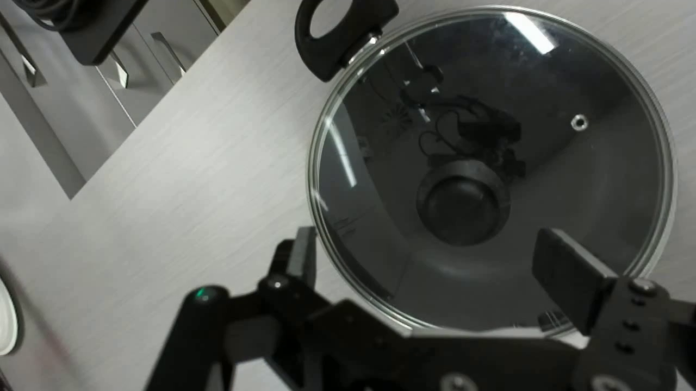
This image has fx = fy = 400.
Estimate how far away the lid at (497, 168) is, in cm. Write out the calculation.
Physical size ≈ 24.4 cm
Edge pixels: (309, 163), (673, 174)
Apparent size = √((673 − 309)² + (174 − 163)²) = 364 px
Distance = focal length × physical size ÷ apparent size = 400 × 24.4 ÷ 364 = 26.8 cm
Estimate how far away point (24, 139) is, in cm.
64.7
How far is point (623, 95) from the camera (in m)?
0.250
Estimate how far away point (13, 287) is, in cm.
71.6
